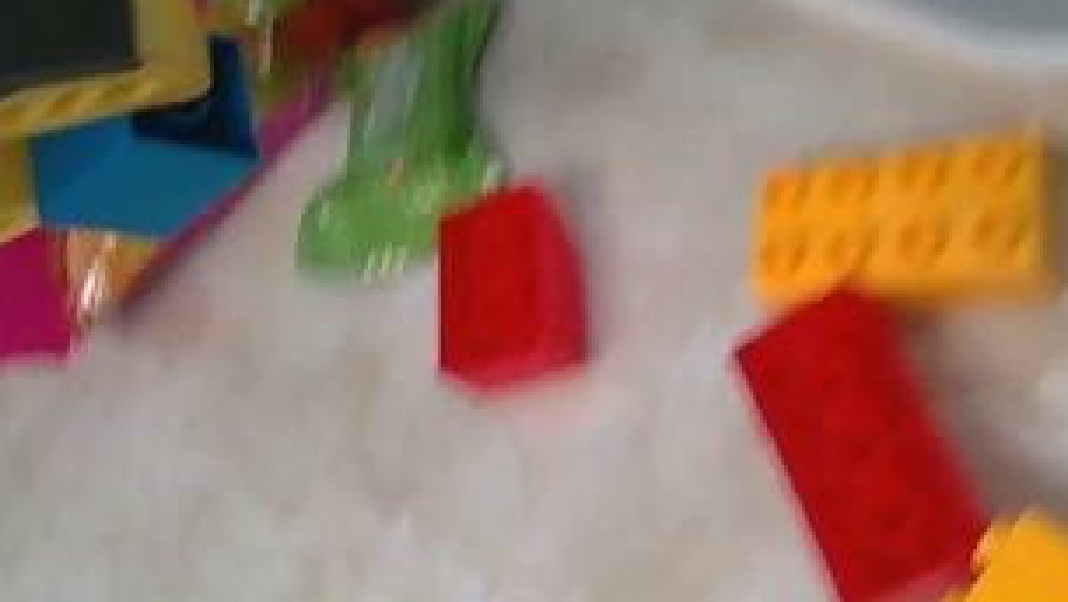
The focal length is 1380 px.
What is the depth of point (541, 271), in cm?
34.1
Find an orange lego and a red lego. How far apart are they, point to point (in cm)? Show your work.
Orange lego: at (919, 225), depth ≈ 29.2 cm
Red lego: at (880, 488), depth ≈ 27.1 cm
Difference in the image plane ≈ 5.3 cm
Depth difference = 29.2 − 27.1 = 2.1 cm
Total distance = √(difference in the image plane² + depth difference²) = √(5.3² + 2.1²) = 5.7 cm
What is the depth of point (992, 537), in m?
0.249
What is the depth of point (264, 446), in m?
0.398
